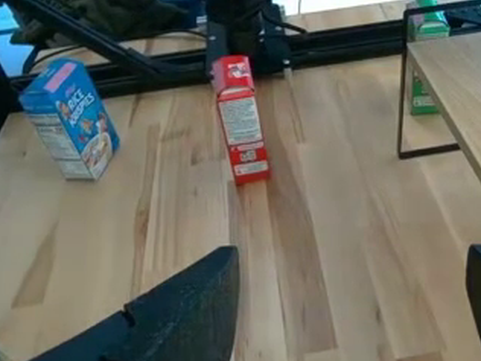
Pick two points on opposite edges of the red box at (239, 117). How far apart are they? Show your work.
Real size ≈ 14.0 cm
Edges: (228, 56), (251, 180)
Size in pixels = √((251 - 228)² + (180 - 56)²) = 126 px
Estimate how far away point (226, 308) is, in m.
0.09
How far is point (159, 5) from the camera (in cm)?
107.2
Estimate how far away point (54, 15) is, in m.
0.64
